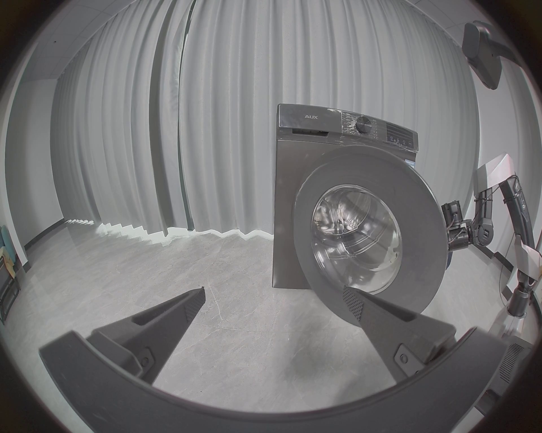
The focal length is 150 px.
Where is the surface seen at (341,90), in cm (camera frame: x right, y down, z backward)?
(50.3, -89.6, -77.5)

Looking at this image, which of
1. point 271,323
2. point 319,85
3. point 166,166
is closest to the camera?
point 271,323

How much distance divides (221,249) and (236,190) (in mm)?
463

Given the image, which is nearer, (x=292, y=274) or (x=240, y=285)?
(x=292, y=274)

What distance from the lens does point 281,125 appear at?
1.379 feet

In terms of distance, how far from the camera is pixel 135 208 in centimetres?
100.4

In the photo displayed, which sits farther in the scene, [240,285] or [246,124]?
[246,124]

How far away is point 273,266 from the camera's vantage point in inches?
26.28

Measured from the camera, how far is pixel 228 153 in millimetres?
1012

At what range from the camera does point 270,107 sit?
83.8cm

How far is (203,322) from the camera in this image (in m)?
0.542

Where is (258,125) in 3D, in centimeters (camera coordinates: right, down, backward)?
(-8.5, -62.0, -90.6)

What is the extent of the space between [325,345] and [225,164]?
122.3cm

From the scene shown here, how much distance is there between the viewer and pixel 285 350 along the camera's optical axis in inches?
17.71

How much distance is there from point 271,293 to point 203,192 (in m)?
0.900

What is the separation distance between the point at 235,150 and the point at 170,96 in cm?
66.2

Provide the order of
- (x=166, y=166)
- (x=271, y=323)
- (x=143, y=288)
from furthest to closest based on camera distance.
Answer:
1. (x=166, y=166)
2. (x=143, y=288)
3. (x=271, y=323)

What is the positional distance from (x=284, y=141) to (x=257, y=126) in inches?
23.79

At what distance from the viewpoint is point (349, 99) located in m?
0.781

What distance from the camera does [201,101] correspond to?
814 millimetres

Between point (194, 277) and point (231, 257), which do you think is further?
point (231, 257)

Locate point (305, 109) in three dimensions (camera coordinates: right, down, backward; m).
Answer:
(0.113, -0.346, -0.404)

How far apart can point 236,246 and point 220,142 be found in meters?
0.785
